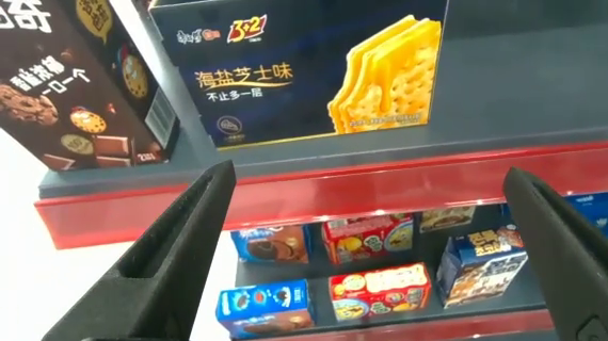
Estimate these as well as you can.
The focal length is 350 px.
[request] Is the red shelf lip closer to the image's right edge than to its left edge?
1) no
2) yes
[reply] 2) yes
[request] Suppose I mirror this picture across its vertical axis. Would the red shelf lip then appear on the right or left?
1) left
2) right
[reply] 1) left
